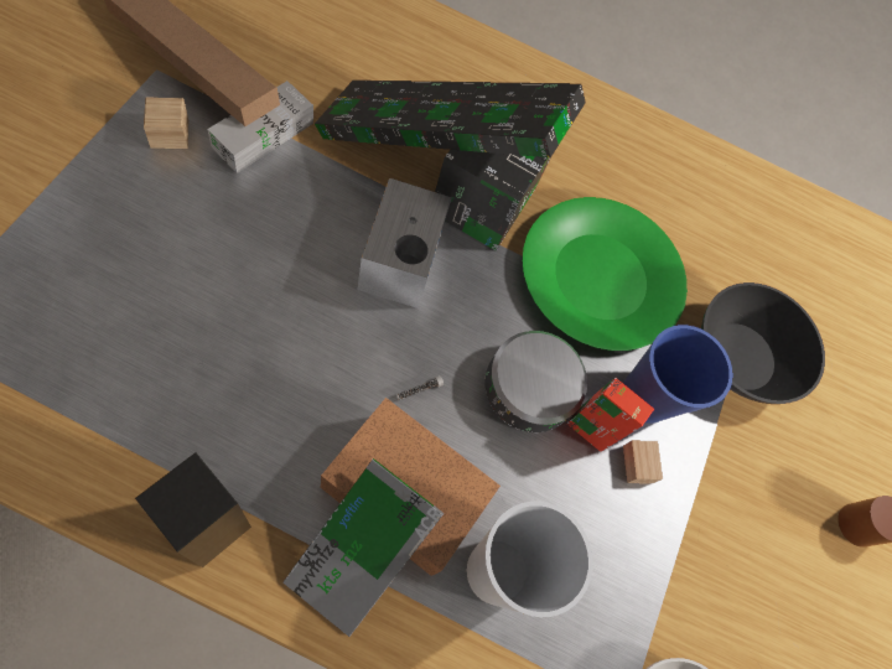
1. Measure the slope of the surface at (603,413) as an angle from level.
roughly 90°
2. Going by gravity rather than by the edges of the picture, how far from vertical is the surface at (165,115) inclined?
roughly 90°
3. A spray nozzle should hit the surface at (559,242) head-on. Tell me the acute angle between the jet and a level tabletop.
roughly 66°
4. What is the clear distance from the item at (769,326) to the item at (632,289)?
roughly 2.1 cm
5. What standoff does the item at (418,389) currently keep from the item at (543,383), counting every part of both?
roughly 3.7 cm
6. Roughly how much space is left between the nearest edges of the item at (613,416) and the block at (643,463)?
roughly 1.2 cm
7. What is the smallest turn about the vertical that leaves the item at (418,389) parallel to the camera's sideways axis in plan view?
roughly 25°
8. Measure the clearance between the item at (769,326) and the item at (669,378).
roughly 2.0 cm
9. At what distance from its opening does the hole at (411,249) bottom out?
roughly 3.5 cm
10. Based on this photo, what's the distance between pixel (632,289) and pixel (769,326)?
roughly 13.9 cm
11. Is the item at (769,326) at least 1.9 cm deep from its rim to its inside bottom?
yes
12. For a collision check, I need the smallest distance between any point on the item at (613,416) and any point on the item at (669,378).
roughly 1.9 cm
